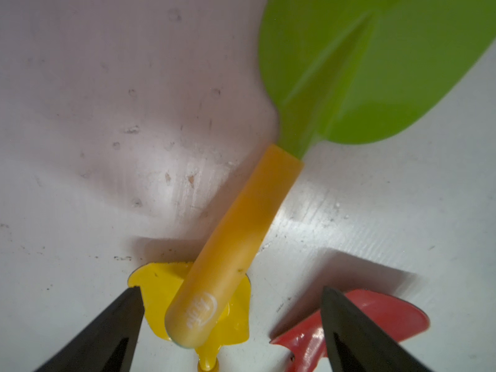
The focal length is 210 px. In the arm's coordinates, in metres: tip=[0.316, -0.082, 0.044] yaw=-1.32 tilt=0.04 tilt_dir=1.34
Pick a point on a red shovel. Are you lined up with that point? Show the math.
Red shovel: pixel (403, 321)
Where the gripper would land: (230, 290)
Error right in the image ~ 0.103 m
Error up in the image ~ -0.037 m
Image right, in the arm's axes = (cos(yaw), sin(yaw)) = (cos(-1.32), sin(-1.32)) = (0.248, -0.969)
Image up, in the arm's axes = (-sin(yaw), cos(yaw)) = (0.969, 0.248)
Move = error right * image right + error up * image up = 0.103 * (0.248, -0.969) + (-0.037) * (0.969, 0.248) = (-0.010, -0.109) m
Target = tip + move = (0.316, -0.082) + (-0.010, -0.109) = (0.306, -0.191) m
Distance to move = sqrt((-0.010)**2 + (-0.109)**2) = 0.109 m
Lined up (within 0.02 m)? 0.109 >= 0.02, so no
